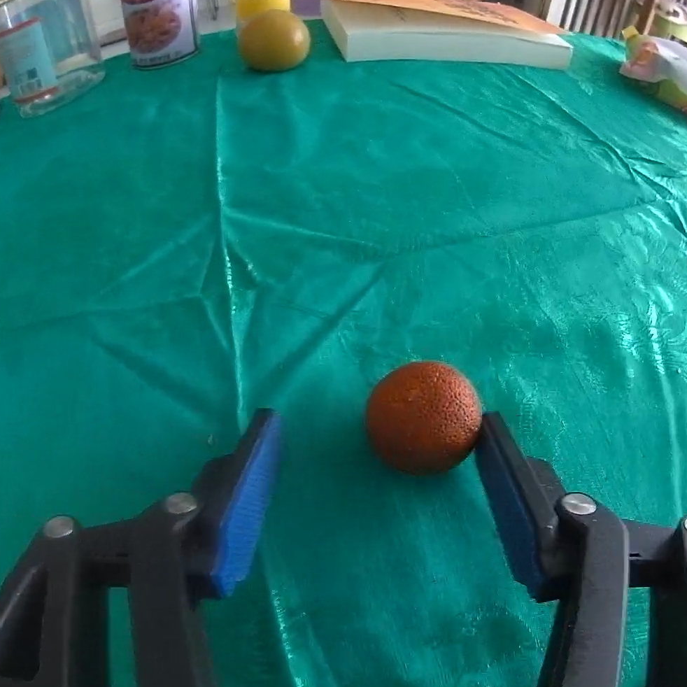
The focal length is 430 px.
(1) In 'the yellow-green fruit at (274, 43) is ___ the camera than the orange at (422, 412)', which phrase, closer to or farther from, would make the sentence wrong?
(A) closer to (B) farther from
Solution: A
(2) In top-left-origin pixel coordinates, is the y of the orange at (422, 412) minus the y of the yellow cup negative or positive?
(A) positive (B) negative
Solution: A
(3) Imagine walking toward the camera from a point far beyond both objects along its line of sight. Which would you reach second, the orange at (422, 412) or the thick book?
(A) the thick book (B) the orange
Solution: B
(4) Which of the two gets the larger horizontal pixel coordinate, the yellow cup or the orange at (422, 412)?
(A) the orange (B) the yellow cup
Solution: A
